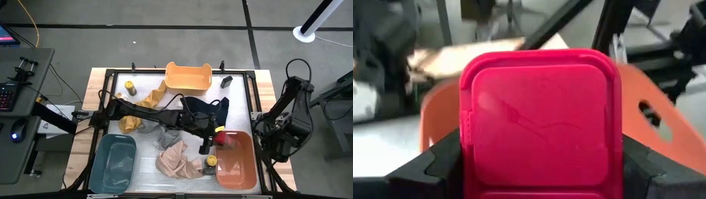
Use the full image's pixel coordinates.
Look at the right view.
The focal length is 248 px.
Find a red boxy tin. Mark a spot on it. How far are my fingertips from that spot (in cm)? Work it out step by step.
Where the fingertips would meet: at (533, 131), depth: about 11.0 cm
Red boxy tin: at (543, 132), depth: about 7.1 cm
Ahead = object depth - fingertip depth = 7.1 - 11.0 = -3.9 cm
Right of the fingertips: about -0.1 cm
Down from the fingertips: about -0.6 cm
Distance = sqrt(ahead^2 + right^2 + down^2) = sqrt((-3.9)^2 + (-0.1)^2 + (-0.6)^2) = 3.9 cm
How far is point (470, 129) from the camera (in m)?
0.073
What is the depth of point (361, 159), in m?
0.355
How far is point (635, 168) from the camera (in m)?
0.067
